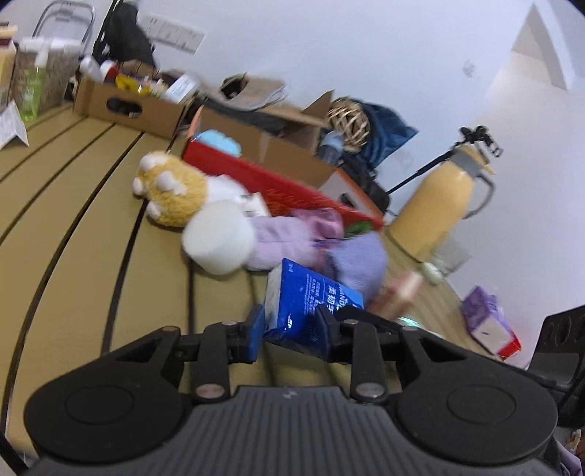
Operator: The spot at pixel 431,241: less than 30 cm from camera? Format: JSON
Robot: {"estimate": false}
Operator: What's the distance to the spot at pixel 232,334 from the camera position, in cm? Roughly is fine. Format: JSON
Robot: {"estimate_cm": 11}
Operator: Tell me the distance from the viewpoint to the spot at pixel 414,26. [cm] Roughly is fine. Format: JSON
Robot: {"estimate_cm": 84}
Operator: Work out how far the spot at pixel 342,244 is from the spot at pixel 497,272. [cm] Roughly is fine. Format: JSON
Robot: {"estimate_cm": 158}
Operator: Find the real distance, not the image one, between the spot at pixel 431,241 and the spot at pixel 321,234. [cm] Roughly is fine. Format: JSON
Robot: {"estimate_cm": 40}
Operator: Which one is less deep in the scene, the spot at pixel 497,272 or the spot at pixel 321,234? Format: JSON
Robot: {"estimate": "spot at pixel 321,234"}
